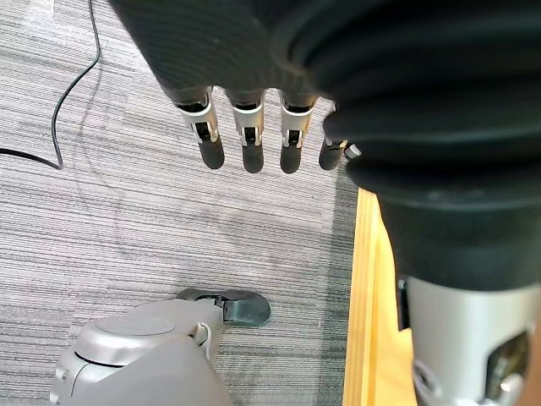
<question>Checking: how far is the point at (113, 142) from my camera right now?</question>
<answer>51.8 centimeters from the camera.</answer>
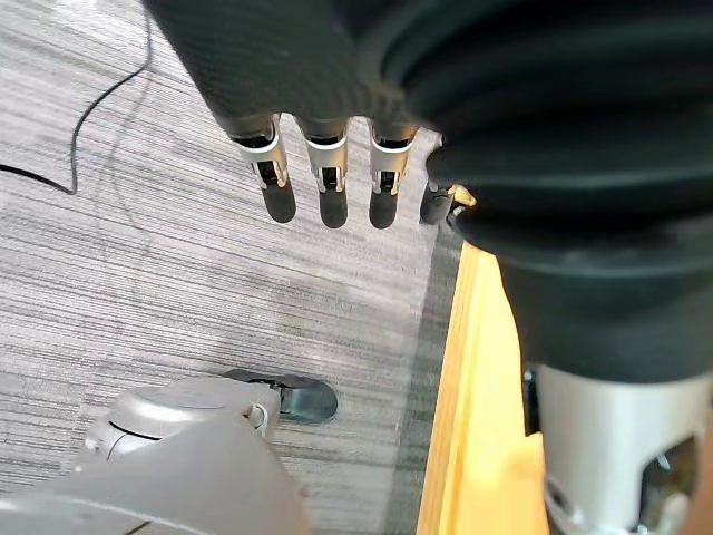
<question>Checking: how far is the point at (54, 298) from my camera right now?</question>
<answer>46.8 centimeters from the camera.</answer>
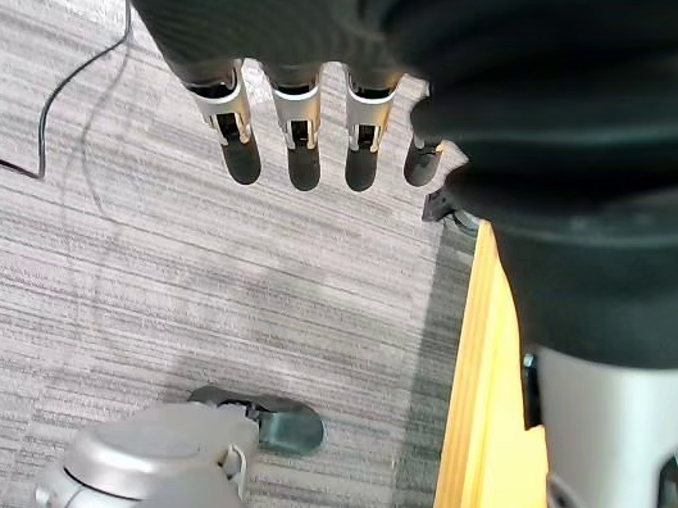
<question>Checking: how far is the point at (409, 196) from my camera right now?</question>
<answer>67.7 centimeters from the camera.</answer>
